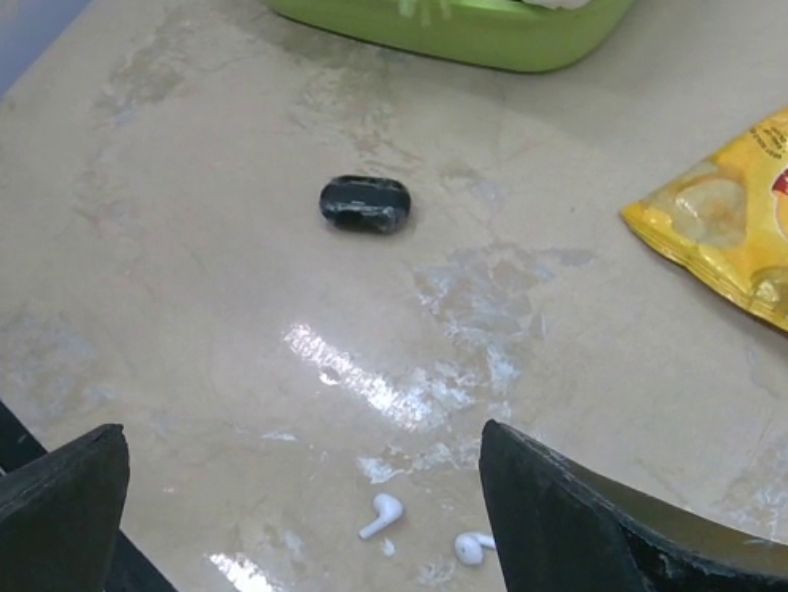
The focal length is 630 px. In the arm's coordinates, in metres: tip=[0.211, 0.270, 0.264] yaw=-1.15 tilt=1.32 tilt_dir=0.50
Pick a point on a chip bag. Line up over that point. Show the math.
Chip bag: pixel (726, 221)
Spot straight below the gripper: (425, 562)
Gap right in the image ≈ 0.198 m
Gap up in the image ≈ 0.184 m
Image right, in the arm's axes = (cos(yaw), sin(yaw)) = (cos(-1.15), sin(-1.15)) = (0.408, -0.913)
Image up, in the arm's axes = (-sin(yaw), cos(yaw)) = (0.913, 0.408)
Move = gap right · image right + gap up · image up = 0.198 · (0.408, -0.913) + 0.184 · (0.913, 0.408) = (0.249, -0.106) m
Goal = tip + move = (0.211, 0.270) + (0.249, -0.106) = (0.460, 0.164) m
Length of the move = √(0.249² + (-0.106)²) = 0.271 m
Lined up before moving (within 0.02 m)? 0.271 ≥ 0.02, so no
